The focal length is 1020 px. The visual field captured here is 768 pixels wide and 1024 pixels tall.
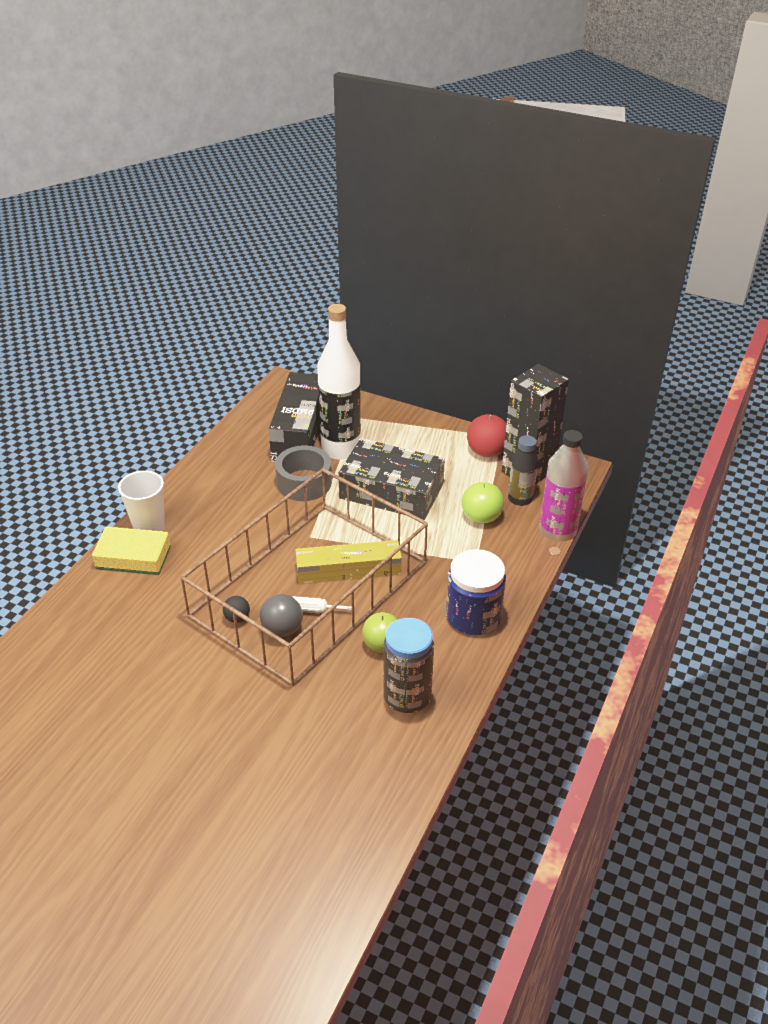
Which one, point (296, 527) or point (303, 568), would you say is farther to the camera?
point (296, 527)

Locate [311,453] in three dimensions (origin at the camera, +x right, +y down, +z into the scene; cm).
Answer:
(-13.3, -10.7, 186.6)

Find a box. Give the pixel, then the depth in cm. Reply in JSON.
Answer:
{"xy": [535, 415], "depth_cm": 175.4}

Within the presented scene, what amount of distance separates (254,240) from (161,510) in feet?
7.902

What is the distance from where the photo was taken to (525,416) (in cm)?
177.3

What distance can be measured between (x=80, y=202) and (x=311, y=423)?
273.2 cm

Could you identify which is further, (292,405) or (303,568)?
(292,405)

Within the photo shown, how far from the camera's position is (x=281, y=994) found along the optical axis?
118.3cm

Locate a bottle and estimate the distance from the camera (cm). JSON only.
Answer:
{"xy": [523, 472], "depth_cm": 177.2}

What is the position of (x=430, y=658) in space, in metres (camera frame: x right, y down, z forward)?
(0.065, 0.204, 1.420)

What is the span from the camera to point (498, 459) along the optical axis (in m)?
1.921

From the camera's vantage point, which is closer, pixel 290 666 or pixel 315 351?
pixel 290 666

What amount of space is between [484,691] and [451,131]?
1.119m

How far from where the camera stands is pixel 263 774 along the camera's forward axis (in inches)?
55.30

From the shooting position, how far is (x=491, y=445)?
187.8 cm

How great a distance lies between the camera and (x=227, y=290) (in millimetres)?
3622

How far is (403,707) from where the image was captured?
1468mm

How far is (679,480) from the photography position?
2.849 metres

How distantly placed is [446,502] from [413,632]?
45.6 cm
